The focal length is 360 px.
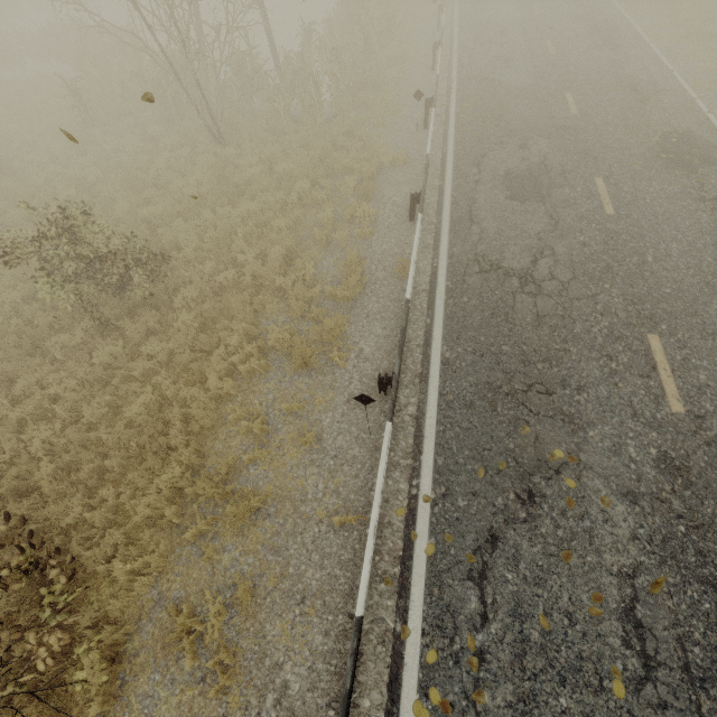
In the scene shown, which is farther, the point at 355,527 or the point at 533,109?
the point at 533,109

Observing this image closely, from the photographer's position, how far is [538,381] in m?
5.98

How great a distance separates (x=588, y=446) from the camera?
5.28 m

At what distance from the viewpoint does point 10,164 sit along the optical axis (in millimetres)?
12969

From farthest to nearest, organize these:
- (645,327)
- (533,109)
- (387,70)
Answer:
1. (387,70)
2. (533,109)
3. (645,327)

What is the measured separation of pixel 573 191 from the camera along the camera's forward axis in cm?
876

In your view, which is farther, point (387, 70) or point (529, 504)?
point (387, 70)

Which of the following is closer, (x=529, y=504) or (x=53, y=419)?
(x=529, y=504)

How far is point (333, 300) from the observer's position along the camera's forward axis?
309 inches

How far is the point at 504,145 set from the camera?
10.4 metres

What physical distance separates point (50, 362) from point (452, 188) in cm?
1041

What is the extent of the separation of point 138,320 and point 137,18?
33.6m

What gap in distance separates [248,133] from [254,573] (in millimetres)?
13516

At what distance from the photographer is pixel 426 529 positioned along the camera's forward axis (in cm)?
497

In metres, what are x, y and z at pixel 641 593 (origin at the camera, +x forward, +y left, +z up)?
(4.25, -3.36, -2.78)

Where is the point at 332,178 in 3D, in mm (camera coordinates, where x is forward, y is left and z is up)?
(10766, 791, 5400)

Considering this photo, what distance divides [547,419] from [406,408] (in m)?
2.21

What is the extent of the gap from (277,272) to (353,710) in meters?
7.47

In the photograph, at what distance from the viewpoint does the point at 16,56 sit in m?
20.3

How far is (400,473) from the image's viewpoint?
18.2ft

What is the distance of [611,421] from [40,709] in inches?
328

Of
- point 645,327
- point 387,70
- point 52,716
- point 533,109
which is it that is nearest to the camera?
point 52,716

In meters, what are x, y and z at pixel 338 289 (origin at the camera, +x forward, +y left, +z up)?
(7.46, 0.41, 1.43)
